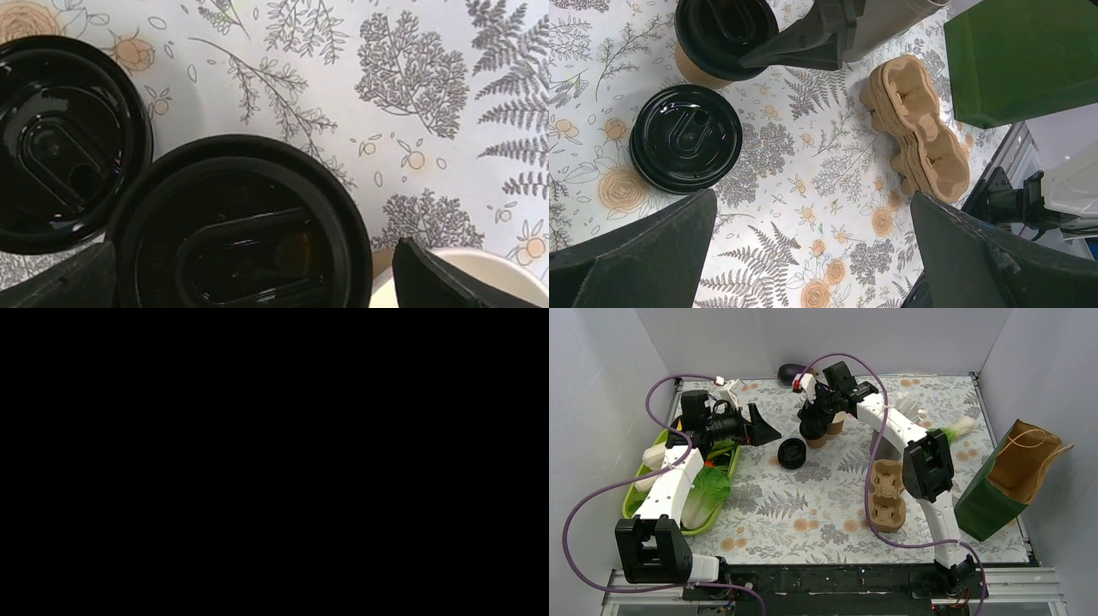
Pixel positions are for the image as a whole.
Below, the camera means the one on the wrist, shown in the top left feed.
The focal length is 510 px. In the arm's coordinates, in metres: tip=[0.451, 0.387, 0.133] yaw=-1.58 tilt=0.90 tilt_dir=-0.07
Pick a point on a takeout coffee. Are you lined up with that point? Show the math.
Takeout coffee: at (239, 267)
Going straight down, the gripper lands at: (251, 250)
Gap right in the picture ~ -0.004 m
Gap up in the picture ~ -0.006 m
Picture right, in the arm's axes = (cos(yaw), sin(yaw)) = (cos(-1.58), sin(-1.58)) = (-0.009, -1.000)
Picture up, in the arm's axes = (-sin(yaw), cos(yaw)) = (1.000, -0.009)
Move = gap right * picture right + gap up * picture up = -0.004 * (-0.009, -1.000) + (-0.006) * (1.000, -0.009) = (-0.006, 0.004) m
Target = tip + move = (0.451, 0.387) + (-0.006, 0.004) = (0.445, 0.391) m
Distance to move = sqrt((-0.006)**2 + 0.004**2) = 0.007 m
Lined up (within 0.02 m)? 0.007 < 0.02, so yes
